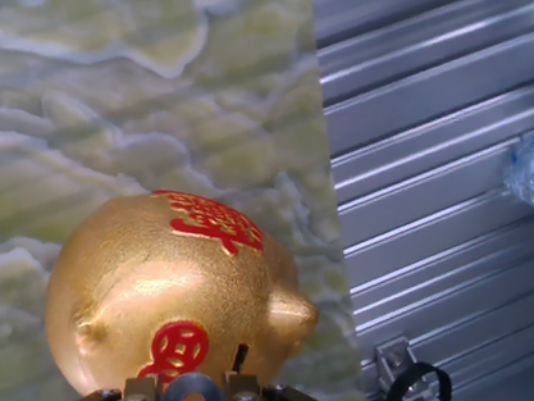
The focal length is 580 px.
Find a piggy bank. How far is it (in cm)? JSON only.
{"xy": [177, 301], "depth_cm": 28.1}
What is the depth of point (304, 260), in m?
0.437
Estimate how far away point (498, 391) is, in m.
0.570
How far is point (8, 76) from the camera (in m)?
0.322
